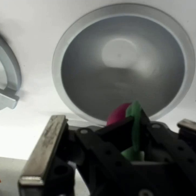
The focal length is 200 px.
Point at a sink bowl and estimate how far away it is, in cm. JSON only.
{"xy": [123, 84], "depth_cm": 25.2}
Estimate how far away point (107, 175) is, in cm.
9.0
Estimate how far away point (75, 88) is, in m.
0.248
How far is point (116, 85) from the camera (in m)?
0.253
